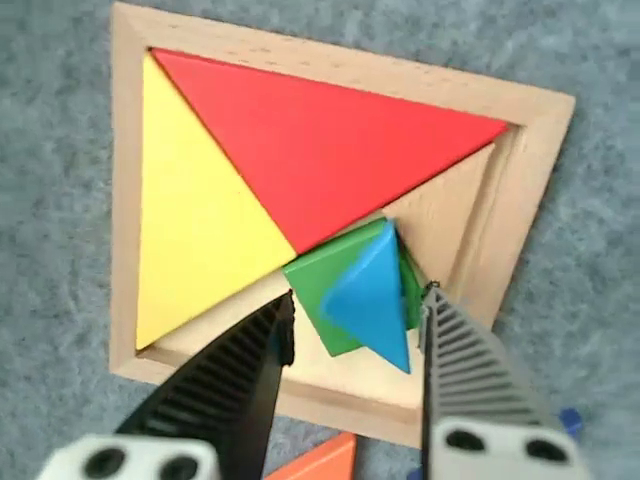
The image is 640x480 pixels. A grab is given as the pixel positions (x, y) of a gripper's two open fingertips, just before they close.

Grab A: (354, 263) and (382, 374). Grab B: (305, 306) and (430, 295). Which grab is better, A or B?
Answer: B

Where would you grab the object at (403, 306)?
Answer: [[284, 321], [463, 273]]

